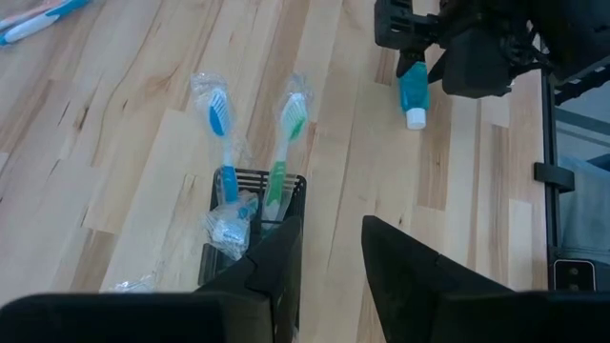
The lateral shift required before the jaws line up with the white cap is 0.118 metres to the right.
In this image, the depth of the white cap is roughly 0.364 metres.
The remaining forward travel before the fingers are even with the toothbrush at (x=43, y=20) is 0.294 metres.
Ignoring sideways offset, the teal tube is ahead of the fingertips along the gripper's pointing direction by 0.290 metres.
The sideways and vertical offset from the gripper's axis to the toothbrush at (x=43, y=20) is 0.315 metres to the left and 0.102 metres up.
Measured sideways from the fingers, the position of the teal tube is 0.118 metres to the right.
